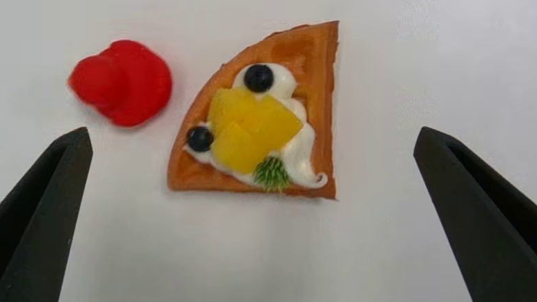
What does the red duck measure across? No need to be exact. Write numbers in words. five centimetres
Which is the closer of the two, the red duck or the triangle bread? the triangle bread
